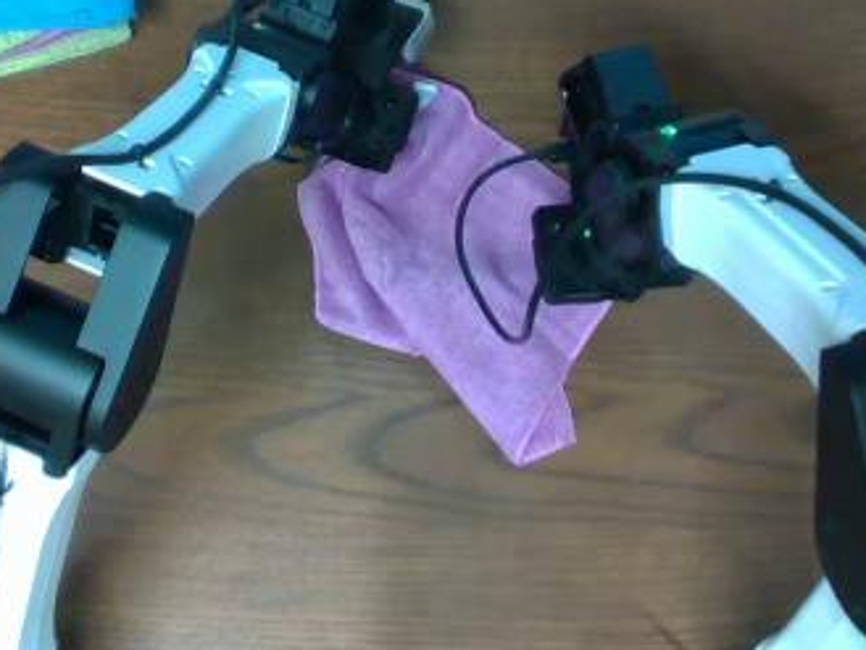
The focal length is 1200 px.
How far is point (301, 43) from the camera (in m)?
0.727
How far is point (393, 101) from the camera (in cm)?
87.2
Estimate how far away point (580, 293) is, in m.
0.814
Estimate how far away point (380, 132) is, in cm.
87.4
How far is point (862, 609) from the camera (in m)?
0.491
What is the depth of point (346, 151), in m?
0.886
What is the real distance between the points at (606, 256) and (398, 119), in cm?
18.8
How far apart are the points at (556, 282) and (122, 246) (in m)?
0.372
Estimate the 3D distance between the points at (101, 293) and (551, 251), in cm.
37.8
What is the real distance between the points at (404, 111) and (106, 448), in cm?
39.1
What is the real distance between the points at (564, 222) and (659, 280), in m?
0.075
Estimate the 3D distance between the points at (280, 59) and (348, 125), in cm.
15.5
